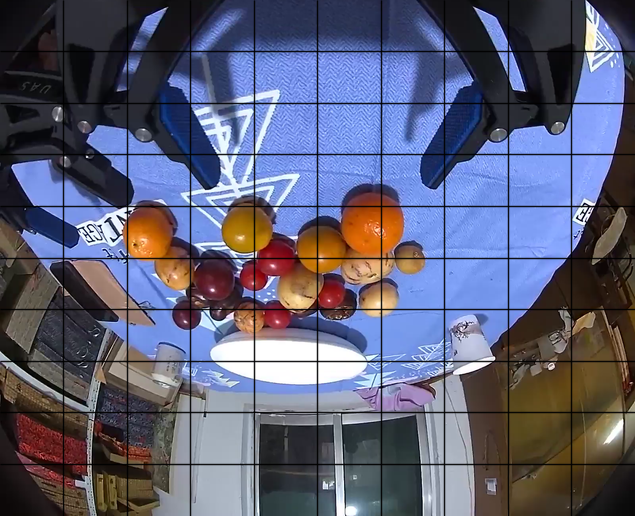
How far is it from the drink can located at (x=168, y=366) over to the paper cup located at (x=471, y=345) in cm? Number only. 55.0
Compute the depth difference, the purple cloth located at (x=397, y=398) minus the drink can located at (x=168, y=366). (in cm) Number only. 63.0
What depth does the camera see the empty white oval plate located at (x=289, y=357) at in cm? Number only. 41.2
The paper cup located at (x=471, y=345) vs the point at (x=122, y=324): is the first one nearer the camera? yes
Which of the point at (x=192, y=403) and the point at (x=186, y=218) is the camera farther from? point at (x=192, y=403)
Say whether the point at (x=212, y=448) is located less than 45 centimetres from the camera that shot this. no
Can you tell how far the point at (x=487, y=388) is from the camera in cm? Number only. 90.2
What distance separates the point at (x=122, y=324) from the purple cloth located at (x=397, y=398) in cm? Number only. 116.7
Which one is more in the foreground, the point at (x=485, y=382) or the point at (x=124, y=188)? point at (x=124, y=188)
